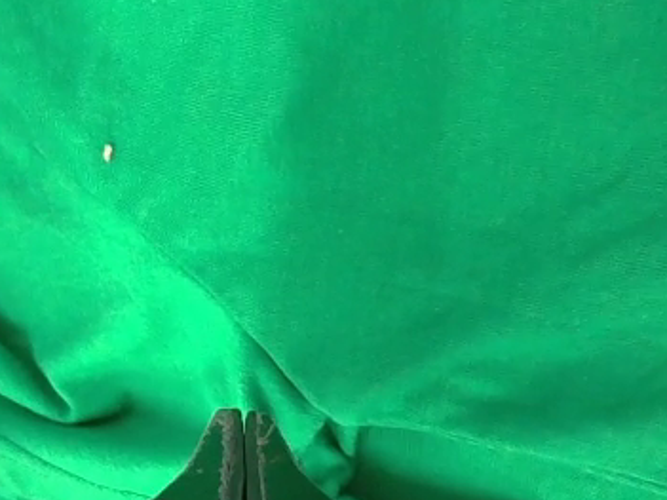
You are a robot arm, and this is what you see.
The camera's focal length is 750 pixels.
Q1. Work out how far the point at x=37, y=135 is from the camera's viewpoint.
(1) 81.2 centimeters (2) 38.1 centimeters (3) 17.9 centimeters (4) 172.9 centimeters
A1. 3

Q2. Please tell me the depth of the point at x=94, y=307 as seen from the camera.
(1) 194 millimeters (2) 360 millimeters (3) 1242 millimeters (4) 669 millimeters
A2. 1

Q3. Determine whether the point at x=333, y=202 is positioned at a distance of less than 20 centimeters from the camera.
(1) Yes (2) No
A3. 1

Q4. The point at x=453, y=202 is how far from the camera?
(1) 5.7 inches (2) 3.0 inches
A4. 1

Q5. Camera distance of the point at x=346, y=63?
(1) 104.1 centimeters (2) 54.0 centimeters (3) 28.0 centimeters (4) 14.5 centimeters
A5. 4

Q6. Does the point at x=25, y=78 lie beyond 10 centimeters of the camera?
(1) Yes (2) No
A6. 1

